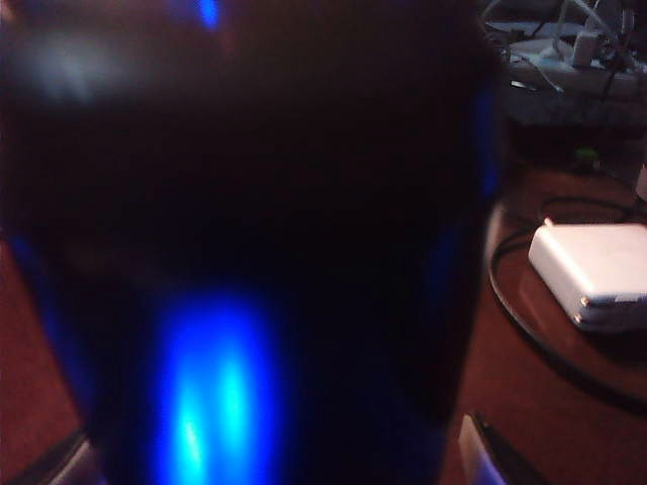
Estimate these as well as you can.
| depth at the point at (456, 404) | 22.2 cm. |
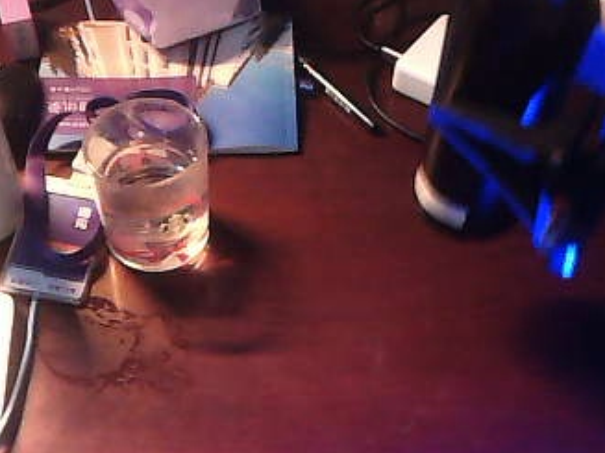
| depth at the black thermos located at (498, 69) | 42.1 cm. |
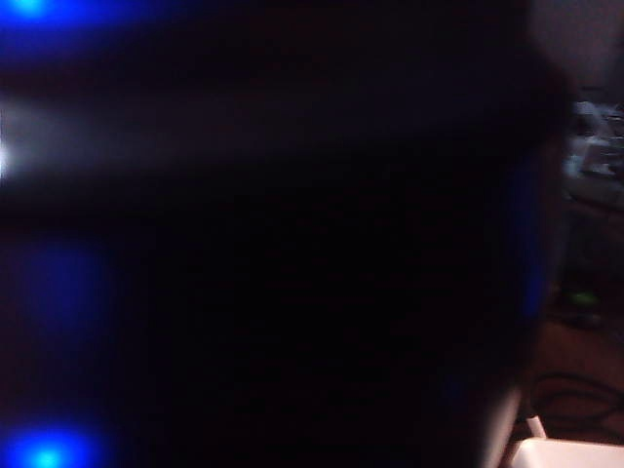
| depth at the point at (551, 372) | 35.4 cm. |
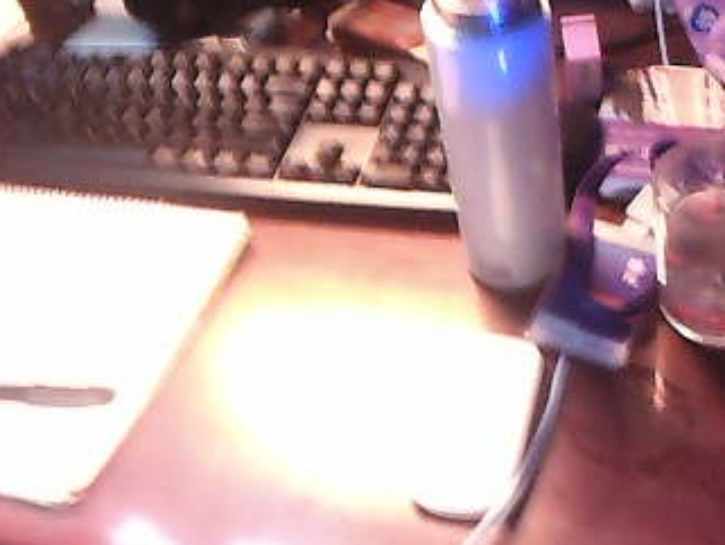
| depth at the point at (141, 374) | 61.6 cm. |
